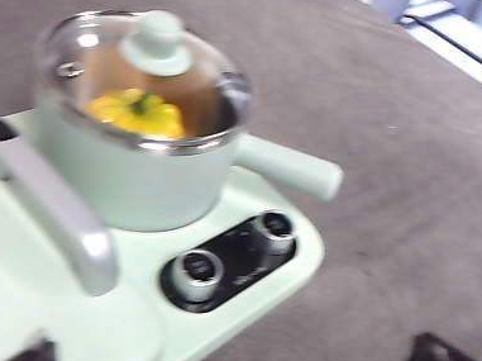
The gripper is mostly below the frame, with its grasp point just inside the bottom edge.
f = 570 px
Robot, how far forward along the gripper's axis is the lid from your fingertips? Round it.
about 0.34 m
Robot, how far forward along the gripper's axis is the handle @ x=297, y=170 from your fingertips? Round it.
about 0.33 m
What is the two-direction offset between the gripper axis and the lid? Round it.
left by 0.08 m; up by 0.02 m
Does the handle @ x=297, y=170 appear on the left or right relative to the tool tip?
right
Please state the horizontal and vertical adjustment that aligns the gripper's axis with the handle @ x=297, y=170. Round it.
right by 0.05 m; down by 0.05 m
